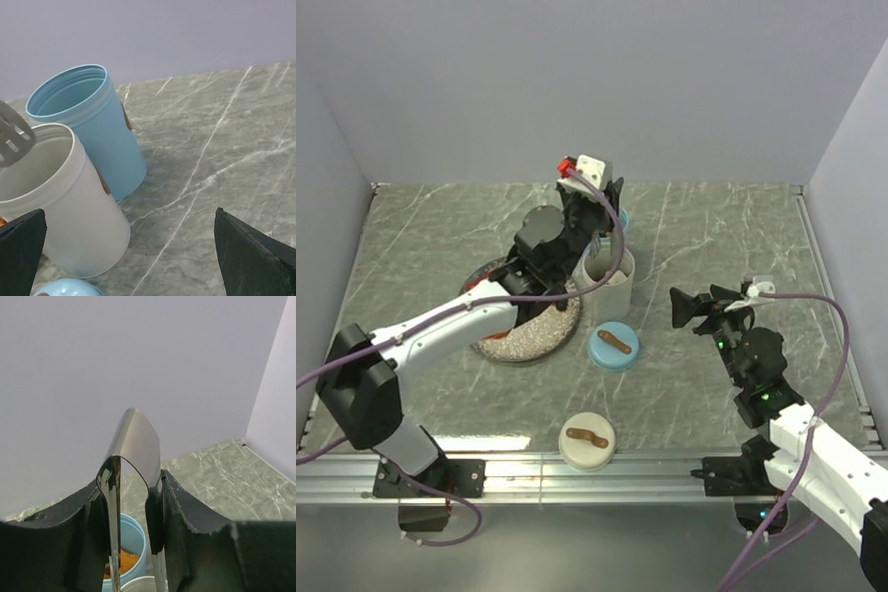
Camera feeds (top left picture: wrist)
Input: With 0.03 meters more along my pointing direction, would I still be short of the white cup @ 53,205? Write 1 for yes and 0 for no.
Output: 1
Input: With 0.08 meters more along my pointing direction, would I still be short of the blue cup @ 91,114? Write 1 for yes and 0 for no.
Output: 1
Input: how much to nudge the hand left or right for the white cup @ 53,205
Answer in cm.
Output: 7 centimeters left.
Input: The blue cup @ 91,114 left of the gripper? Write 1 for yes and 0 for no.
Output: 1
